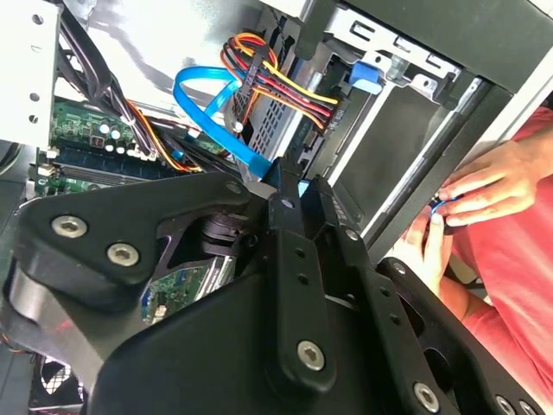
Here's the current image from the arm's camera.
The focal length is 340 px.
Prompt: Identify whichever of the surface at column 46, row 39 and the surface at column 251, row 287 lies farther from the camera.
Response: the surface at column 46, row 39

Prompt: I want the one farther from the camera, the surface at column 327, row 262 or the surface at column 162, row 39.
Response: the surface at column 162, row 39

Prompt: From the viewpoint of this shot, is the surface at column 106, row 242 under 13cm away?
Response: yes

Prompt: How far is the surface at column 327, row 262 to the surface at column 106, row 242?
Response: ~7.1cm

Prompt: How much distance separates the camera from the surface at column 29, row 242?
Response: ~6.2cm

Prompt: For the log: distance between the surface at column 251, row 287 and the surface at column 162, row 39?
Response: ~27.1cm

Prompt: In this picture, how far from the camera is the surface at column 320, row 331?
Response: ~6.9cm

